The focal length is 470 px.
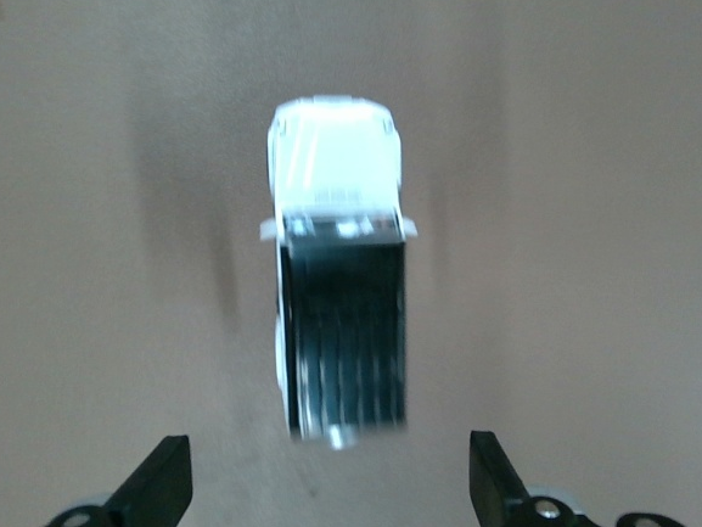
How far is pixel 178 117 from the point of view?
0.624 ft

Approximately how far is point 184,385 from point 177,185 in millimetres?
86

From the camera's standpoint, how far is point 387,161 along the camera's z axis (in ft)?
0.511

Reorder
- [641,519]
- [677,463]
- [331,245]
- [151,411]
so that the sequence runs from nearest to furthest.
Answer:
[641,519], [331,245], [151,411], [677,463]

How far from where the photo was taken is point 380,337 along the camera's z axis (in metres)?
0.148

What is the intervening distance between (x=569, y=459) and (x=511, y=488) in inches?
5.76

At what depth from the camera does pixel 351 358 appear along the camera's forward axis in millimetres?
148

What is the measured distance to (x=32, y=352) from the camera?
0.197 metres

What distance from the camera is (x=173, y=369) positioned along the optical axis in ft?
0.672

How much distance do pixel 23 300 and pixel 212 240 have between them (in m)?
0.079

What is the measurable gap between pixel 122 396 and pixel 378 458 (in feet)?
0.388

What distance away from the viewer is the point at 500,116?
205 mm

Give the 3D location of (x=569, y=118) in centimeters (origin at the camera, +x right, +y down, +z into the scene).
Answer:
(9.8, -6.5, 20.8)

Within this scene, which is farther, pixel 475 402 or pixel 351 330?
pixel 475 402

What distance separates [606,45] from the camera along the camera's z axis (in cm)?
20.5

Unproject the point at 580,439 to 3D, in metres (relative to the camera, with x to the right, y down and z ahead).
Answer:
(0.116, 0.089, 0.233)

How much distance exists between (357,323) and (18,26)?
17.0 cm

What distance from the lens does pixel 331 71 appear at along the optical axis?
0.636ft

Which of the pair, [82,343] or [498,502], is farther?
[82,343]

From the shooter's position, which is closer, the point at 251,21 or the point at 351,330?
the point at 351,330

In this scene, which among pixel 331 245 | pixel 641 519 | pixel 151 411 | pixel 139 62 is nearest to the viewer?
pixel 641 519

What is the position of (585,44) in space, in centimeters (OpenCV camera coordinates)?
(10.4, -9.7, 20.4)

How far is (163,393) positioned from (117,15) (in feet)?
0.506
